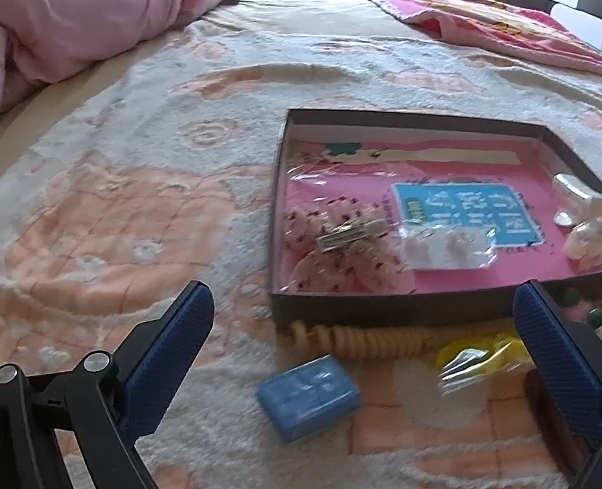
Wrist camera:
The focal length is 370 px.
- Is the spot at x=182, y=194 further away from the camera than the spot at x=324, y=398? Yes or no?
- Yes
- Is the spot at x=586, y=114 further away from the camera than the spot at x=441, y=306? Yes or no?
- Yes
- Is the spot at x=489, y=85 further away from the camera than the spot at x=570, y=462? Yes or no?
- Yes
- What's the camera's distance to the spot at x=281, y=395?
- Roughly 16.1 cm
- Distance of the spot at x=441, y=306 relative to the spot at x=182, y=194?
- Roughly 23.6 cm
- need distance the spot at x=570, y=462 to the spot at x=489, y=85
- Roughly 58.5 cm
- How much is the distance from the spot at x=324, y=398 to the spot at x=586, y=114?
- Roughly 63.0 cm
